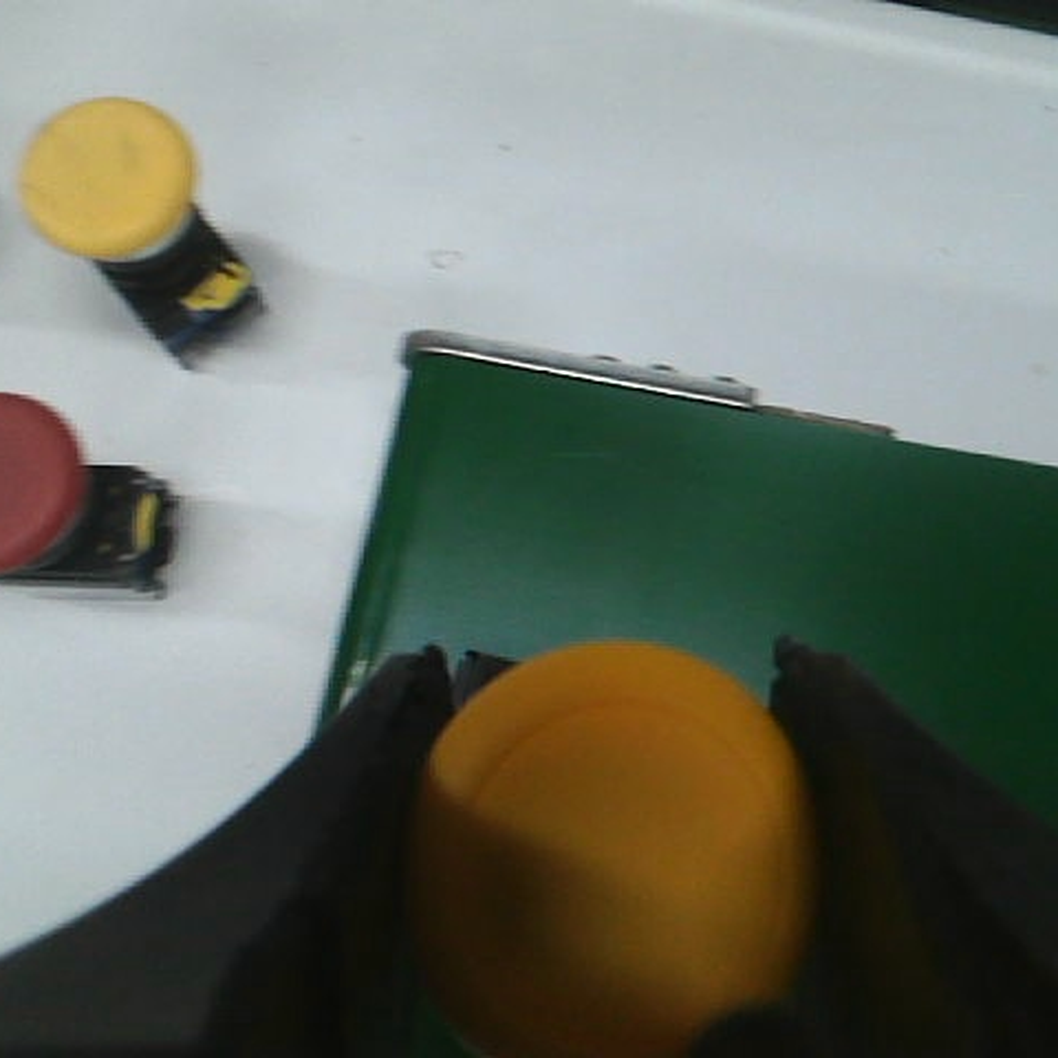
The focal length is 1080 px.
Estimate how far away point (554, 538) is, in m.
0.233
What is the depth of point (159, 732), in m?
0.280
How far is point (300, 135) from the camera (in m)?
0.326
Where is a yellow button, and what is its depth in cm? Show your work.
Position in the image: (111, 164)
Edge pixels: (108, 98), (108, 258)
Apparent span = 258 - 98 = 160 px
True span ≈ 3.7 cm
Distance = focal length × true span / apparent span = 1080 × 3.7 / 160 = 25.0 cm
